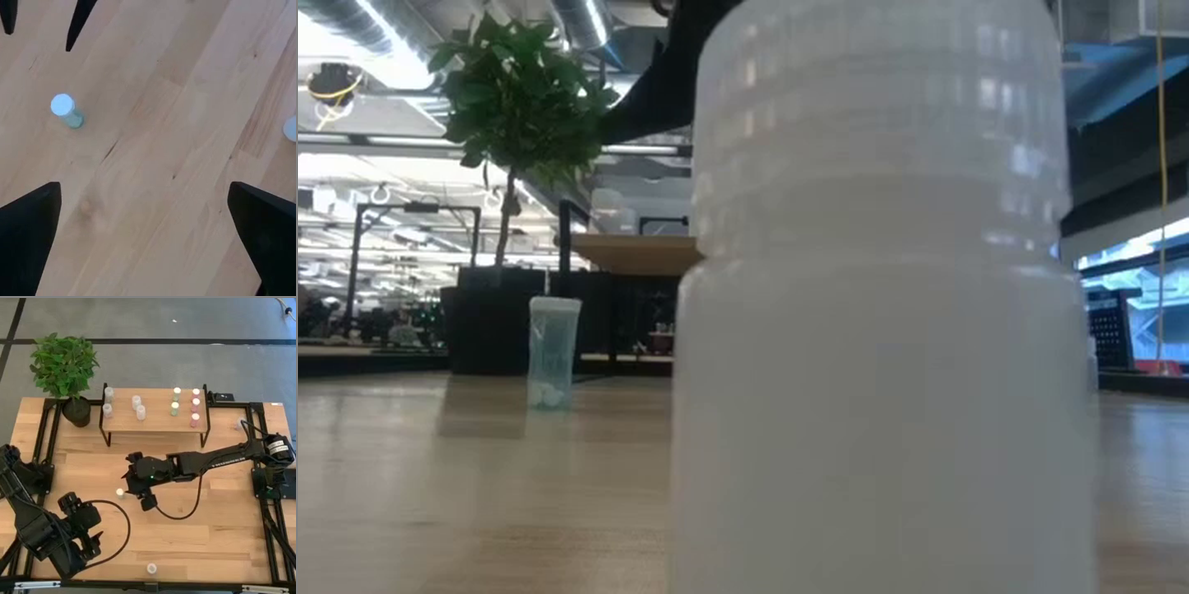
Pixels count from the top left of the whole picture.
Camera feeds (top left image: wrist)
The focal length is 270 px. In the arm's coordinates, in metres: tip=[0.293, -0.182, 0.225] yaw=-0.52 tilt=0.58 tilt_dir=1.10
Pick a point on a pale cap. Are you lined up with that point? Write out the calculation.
Pale cap: at (66, 110)
Spot straight below the gripper: (133, 208)
Offset right in the picture ≈ -0.077 m
Offset up in the picture ≈ 0.108 m
Picture right, in the arm's axes = (cos(yaw), sin(yaw)) = (cos(-0.52), sin(-0.52)) = (0.868, -0.497)
Picture up, in the arm's axes = (-sin(yaw), cos(yaw)) = (0.497, 0.868)
Move = offset right * picture right + offset up * picture up = -0.077 * (0.868, -0.497) + 0.108 * (0.497, 0.868) = (-0.013, 0.132) m
New position = tip + move = (0.293, -0.182) + (-0.013, 0.132) = (0.280, -0.050) m
Length of the move = sqrt((-0.013)^2 + 0.132^2) = 0.133 m
Lined up (within 0.02 m)? 0.133 >= 0.02, so no
